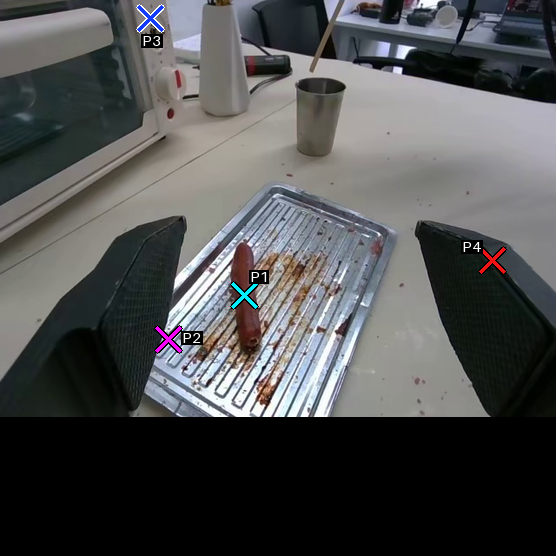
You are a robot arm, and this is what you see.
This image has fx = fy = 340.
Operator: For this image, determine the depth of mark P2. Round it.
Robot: approximately 24cm
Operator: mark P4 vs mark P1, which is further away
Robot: mark P1
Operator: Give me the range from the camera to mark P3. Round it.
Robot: approximately 35cm
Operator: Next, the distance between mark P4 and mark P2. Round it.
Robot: approximately 22cm
